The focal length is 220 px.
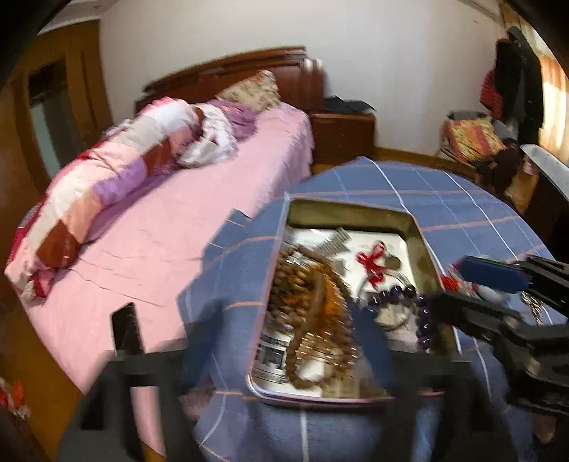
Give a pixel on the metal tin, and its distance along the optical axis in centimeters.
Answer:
[418, 250], 20.3 centimeters

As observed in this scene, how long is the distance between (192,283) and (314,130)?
5.315 feet

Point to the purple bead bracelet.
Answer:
[409, 295]

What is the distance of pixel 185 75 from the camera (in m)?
1.488

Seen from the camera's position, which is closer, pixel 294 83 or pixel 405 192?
pixel 405 192

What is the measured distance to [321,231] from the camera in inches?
10.25

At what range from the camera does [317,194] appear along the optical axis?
0.329 m

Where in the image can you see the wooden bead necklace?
(309, 295)

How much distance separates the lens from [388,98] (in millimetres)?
1525

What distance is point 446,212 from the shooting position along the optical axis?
0.289m

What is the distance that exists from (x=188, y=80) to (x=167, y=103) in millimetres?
1336

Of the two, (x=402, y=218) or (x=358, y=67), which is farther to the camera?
(x=358, y=67)

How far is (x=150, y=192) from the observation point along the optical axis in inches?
28.49

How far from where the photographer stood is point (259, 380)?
0.133 metres

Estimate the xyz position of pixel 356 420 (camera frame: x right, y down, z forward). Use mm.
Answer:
(51, 128, 115)

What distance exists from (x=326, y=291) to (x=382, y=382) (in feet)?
0.321

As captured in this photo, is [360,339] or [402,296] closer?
[360,339]

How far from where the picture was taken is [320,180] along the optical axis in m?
0.357

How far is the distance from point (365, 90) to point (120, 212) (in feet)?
6.733

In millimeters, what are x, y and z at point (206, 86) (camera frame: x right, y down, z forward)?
(-728, -1447, 1515)
